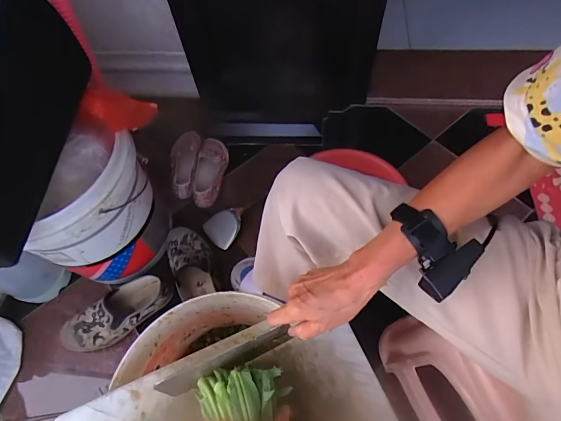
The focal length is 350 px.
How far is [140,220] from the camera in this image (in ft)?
2.405

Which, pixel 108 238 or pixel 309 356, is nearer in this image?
pixel 309 356

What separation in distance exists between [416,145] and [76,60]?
2.855 ft

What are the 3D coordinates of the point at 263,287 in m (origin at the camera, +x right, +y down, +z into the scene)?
(-0.032, 0.149, 0.673)

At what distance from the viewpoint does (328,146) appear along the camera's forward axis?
1.048m

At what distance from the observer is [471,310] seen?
1.352ft

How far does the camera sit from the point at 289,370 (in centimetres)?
45.8

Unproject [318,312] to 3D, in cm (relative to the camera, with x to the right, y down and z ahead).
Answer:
(4.0, 10.7, 36.7)

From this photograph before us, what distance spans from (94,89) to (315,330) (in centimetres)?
59.1

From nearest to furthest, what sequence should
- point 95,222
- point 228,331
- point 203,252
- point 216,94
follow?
point 95,222, point 228,331, point 203,252, point 216,94

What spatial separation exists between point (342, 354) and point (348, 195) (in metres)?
0.214

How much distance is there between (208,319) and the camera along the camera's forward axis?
60.3 centimetres

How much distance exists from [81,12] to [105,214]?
59.3 centimetres

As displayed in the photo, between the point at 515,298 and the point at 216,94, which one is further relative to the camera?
the point at 216,94

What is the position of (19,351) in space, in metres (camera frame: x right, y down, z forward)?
(-0.595, 0.321, 0.795)

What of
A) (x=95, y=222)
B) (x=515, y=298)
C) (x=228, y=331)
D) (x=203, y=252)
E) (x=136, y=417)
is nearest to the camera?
(x=515, y=298)

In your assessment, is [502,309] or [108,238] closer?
[502,309]

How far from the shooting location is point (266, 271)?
60.6 cm

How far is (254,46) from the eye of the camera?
0.875m

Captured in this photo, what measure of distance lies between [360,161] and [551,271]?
0.566 meters

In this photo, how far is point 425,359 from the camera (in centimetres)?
59.6

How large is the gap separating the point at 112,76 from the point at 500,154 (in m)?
1.064

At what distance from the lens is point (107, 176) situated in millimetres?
604
